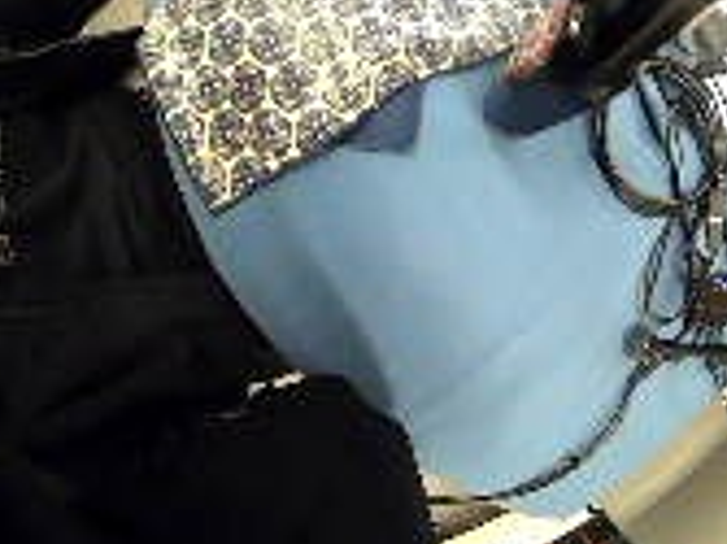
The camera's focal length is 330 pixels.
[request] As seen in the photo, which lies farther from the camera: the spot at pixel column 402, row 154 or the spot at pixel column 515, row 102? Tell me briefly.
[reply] Looks like the spot at pixel column 402, row 154.
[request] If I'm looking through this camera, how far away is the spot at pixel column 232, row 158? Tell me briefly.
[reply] Estimated at 24 centimeters.
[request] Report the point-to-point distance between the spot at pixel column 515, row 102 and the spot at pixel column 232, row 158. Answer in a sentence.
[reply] My estimate is 21 centimeters.
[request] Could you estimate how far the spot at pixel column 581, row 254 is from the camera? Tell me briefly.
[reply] 24 centimeters or so.
